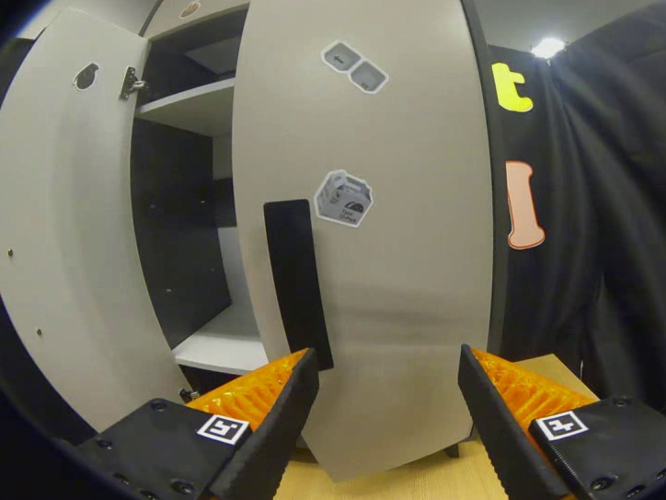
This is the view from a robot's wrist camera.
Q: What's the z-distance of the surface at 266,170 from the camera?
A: The camera is 25.3 cm from the surface at 266,170.
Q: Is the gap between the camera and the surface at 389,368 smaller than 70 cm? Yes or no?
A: Yes
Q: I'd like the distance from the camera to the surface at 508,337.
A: Around 81.1 cm.
